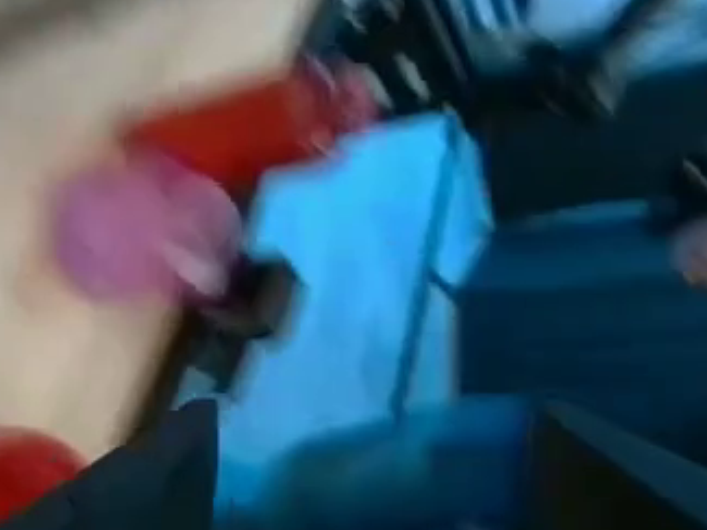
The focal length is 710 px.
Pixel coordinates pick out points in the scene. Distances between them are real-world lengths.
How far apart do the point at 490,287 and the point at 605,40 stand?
2254mm

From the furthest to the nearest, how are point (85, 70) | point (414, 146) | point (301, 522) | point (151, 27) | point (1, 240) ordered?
point (414, 146) → point (301, 522) → point (151, 27) → point (85, 70) → point (1, 240)

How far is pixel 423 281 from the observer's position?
2.731m

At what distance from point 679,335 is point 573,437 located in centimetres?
264.2

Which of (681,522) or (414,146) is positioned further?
(414,146)

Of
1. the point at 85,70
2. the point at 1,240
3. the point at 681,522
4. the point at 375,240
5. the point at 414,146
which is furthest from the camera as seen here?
the point at 414,146

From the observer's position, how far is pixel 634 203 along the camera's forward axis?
3099 millimetres

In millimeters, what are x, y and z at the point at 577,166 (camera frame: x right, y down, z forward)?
(974, -430, 3182)

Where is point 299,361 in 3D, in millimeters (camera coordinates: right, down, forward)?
(-154, 270, 1949)

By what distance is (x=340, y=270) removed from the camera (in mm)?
2186

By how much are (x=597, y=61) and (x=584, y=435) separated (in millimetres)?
728

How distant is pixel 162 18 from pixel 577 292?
256.8cm

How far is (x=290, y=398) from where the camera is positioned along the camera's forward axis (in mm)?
1891

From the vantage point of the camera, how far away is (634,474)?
0.080 meters

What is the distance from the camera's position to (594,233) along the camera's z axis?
120.83 inches

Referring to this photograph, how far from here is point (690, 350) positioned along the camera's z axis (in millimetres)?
2438

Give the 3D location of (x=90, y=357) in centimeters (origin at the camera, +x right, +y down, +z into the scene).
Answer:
(-13.1, 4.6, 34.1)

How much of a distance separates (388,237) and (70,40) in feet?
7.110

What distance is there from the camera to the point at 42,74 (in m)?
0.333

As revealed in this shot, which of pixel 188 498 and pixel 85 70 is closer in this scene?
pixel 188 498

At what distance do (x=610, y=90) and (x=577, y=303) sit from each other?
2106 millimetres

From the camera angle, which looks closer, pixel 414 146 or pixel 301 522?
pixel 301 522

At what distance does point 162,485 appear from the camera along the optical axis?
0.073 metres
